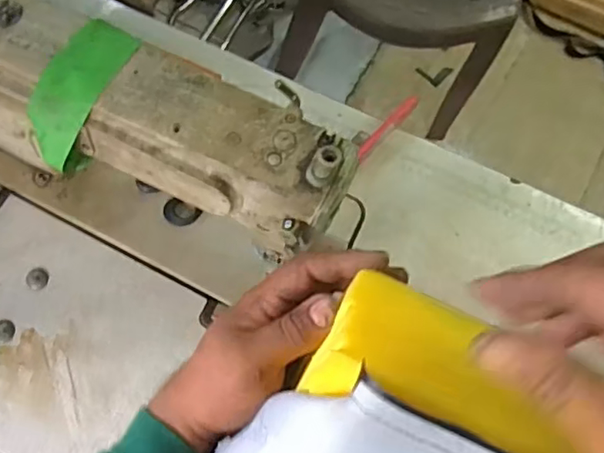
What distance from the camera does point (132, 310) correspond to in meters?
0.60

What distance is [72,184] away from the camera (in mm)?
640

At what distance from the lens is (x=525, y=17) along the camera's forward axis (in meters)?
1.78

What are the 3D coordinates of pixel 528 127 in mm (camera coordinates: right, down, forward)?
(570, -267, 1725)

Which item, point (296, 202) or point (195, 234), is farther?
point (195, 234)

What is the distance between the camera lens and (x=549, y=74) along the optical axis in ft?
5.80

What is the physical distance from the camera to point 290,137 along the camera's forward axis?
0.47 meters

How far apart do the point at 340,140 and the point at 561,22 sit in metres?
1.55

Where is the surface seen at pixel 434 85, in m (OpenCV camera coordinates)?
(0.327, -0.376, 1.658)

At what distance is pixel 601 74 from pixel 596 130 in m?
0.17

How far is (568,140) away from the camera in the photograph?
172.5 cm

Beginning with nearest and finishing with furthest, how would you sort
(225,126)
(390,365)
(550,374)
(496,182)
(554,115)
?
1. (550,374)
2. (390,365)
3. (225,126)
4. (496,182)
5. (554,115)

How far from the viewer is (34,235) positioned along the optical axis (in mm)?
613

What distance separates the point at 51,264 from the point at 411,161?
0.43m

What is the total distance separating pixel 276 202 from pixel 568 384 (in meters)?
0.26

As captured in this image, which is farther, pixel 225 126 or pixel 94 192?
pixel 94 192

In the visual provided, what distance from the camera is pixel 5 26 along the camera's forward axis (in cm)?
45.7

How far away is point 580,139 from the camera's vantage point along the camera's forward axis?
1.73 metres

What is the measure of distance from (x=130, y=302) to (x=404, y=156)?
353 millimetres

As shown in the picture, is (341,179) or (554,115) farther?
(554,115)

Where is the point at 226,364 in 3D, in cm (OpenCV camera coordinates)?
(-4.8, 8.3, 35.5)

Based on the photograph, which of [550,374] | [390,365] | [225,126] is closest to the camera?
[550,374]

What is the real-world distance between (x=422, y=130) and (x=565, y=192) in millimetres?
380
